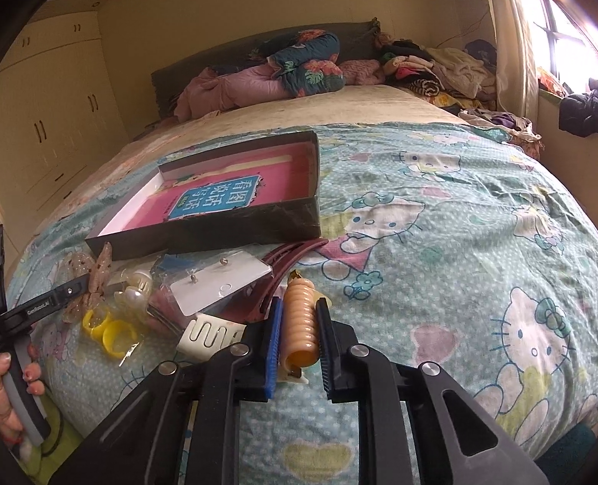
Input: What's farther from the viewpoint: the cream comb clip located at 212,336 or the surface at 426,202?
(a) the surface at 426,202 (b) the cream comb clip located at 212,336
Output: a
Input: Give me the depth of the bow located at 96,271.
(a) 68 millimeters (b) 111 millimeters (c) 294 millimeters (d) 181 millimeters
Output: d
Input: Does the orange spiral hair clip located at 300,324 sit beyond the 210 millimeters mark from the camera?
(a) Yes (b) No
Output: b
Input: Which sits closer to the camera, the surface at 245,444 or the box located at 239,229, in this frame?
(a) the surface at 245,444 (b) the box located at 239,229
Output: a
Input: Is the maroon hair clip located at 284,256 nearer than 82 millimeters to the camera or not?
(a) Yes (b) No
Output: b
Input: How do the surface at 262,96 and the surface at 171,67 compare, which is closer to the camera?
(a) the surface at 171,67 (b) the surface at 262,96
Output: b
